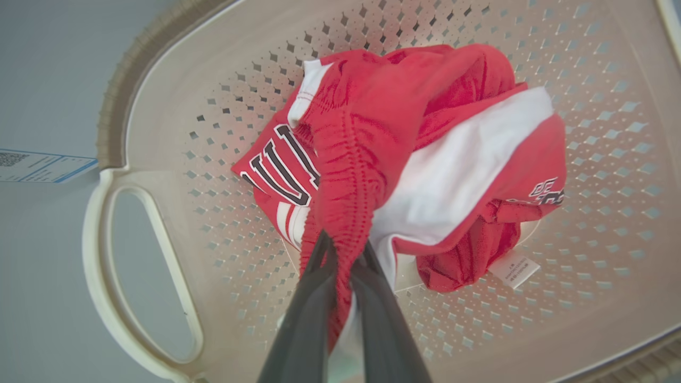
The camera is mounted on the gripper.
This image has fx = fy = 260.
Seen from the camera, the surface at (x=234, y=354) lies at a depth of 0.158m.
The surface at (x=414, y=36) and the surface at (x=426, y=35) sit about 0.009m from each other.
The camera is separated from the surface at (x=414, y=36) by 0.188m.
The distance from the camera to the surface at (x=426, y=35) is 0.185m.
